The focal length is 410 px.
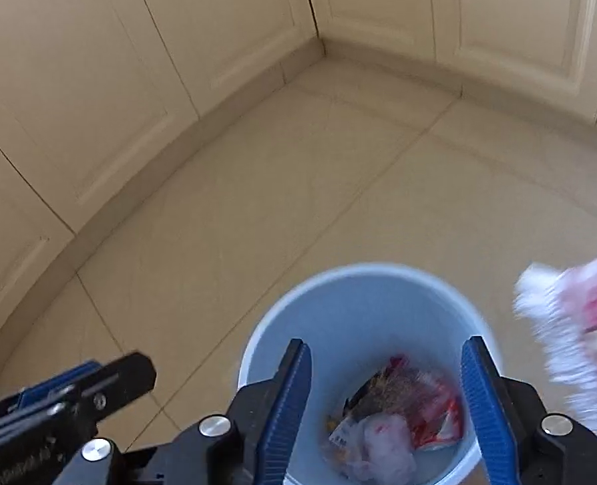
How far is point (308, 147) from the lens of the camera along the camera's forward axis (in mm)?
950

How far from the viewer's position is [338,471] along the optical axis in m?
0.493

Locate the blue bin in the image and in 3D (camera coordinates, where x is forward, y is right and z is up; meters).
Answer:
(360, 300), at (0.450, 0.068, -0.064)

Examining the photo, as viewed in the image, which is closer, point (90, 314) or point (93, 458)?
point (93, 458)

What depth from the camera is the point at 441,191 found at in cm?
76.7

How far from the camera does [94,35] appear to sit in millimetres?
712

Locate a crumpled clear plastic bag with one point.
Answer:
(387,451)

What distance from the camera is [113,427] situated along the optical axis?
0.684 metres

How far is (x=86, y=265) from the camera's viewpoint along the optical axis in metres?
0.963

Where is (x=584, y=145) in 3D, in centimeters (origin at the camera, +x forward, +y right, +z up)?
(72.3, 61.0, 21.7)

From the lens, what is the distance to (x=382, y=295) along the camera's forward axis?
0.439m

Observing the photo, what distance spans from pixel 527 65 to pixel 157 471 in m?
0.893

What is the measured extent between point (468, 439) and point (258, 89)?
3.260 ft

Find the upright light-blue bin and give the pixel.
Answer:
[277, 341]

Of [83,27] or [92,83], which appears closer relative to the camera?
[83,27]

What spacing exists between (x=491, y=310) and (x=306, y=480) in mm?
416

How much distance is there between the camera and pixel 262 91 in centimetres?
111.1

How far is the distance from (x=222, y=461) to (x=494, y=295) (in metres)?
0.637

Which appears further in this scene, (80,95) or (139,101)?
(139,101)

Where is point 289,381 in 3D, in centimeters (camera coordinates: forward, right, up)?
(9.6, -0.3, -3.3)
